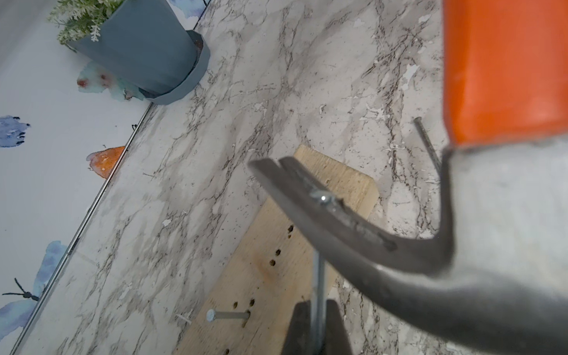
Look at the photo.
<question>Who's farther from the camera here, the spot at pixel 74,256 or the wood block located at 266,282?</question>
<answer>The spot at pixel 74,256.</answer>
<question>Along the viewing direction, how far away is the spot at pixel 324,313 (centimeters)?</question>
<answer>About 8.4 centimetres.</answer>
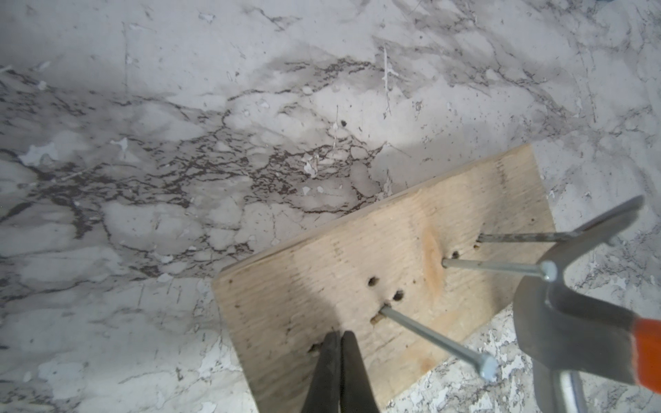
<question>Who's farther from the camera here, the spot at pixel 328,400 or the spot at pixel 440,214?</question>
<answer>The spot at pixel 440,214.</answer>
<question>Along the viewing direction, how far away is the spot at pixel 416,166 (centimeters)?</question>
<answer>About 16.6 centimetres.</answer>
